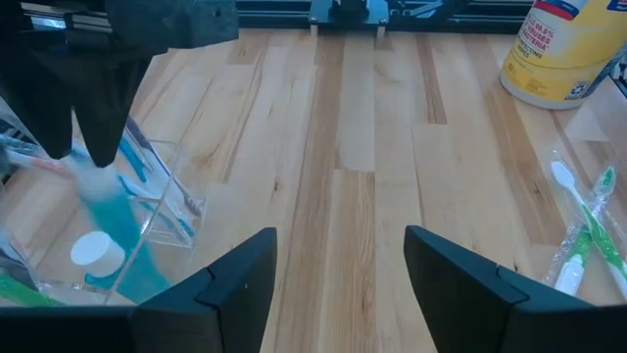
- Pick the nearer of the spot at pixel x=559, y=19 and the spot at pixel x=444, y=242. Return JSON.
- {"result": "spot at pixel x=444, y=242"}
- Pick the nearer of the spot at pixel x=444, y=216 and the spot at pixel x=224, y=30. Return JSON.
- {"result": "spot at pixel x=224, y=30"}
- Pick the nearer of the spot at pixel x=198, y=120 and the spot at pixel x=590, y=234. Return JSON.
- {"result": "spot at pixel x=590, y=234"}
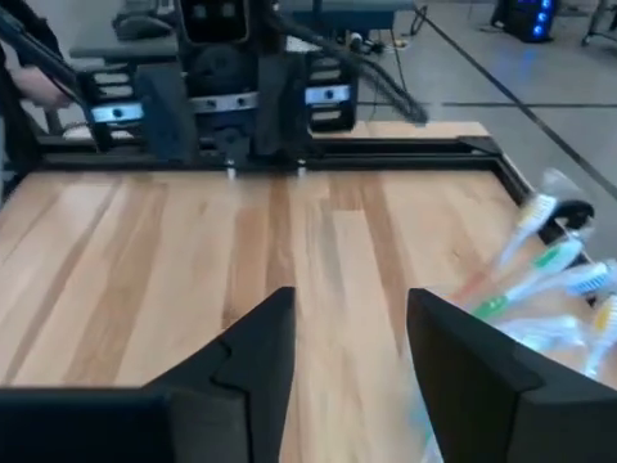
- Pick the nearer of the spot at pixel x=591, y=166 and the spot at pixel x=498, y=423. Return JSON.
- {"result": "spot at pixel x=498, y=423"}
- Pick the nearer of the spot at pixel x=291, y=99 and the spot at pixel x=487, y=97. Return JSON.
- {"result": "spot at pixel x=291, y=99"}
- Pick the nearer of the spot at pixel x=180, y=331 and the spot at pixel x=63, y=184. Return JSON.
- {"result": "spot at pixel x=180, y=331"}
